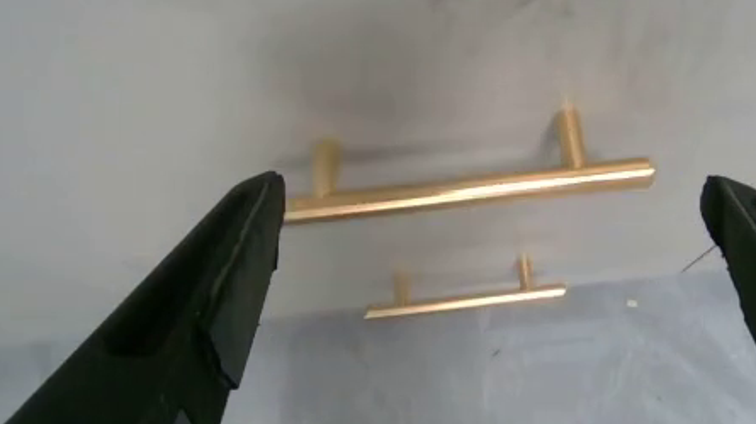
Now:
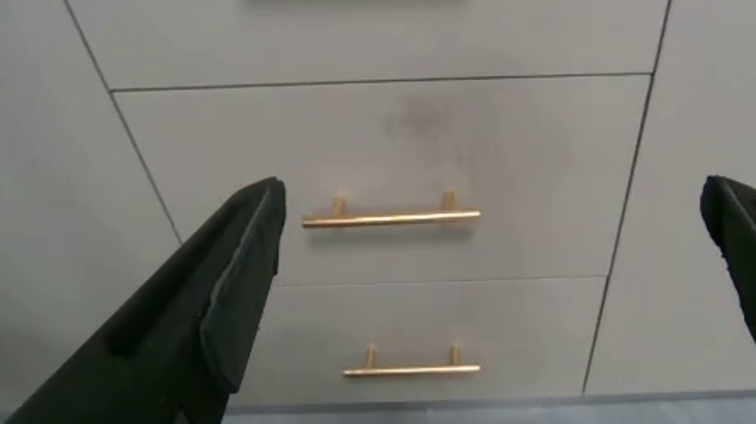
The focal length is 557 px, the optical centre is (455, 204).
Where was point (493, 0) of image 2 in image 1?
out of view
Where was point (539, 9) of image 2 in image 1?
out of view
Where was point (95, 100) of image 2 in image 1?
out of view
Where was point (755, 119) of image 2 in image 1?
out of view
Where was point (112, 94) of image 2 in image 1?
out of view
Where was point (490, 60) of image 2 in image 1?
out of view
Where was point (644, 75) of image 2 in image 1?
out of view
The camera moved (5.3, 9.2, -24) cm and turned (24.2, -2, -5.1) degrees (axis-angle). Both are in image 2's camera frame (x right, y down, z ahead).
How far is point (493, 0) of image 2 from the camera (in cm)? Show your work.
In image 1: out of view, so can't triangulate
Depth by eye: about 39.6 cm
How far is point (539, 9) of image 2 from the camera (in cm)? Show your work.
In image 1: out of view, so can't triangulate
Depth by eye: about 40.3 cm
